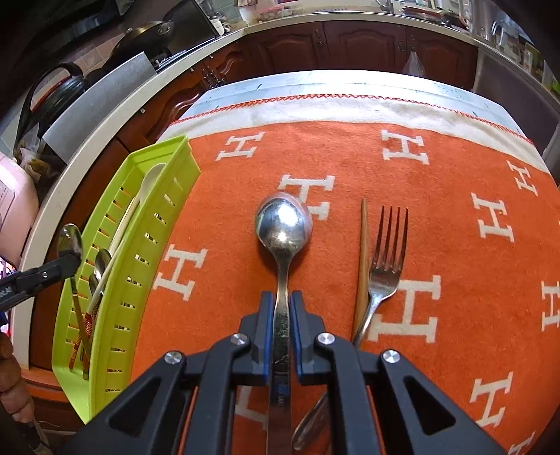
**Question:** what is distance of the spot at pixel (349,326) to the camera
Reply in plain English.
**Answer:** The spot at pixel (349,326) appears at a camera distance of 12 cm.

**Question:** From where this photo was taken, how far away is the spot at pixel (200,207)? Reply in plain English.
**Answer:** From the lens, the spot at pixel (200,207) is about 19 cm away.

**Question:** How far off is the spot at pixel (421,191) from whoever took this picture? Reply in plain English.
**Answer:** The spot at pixel (421,191) lies at roughly 14 cm from the camera.

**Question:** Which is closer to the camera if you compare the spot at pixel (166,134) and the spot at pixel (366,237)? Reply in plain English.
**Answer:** Out of the spot at pixel (166,134) and the spot at pixel (366,237), closest to the camera is the spot at pixel (366,237).

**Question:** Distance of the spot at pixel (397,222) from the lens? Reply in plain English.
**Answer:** Measured from the camera, the spot at pixel (397,222) is 14 cm away.

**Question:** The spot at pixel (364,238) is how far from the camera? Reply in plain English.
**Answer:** The camera is separated from the spot at pixel (364,238) by 14 cm.

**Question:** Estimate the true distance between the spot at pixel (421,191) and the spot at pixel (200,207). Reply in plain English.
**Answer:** The direct distance between the spot at pixel (421,191) and the spot at pixel (200,207) works out to 20 cm.

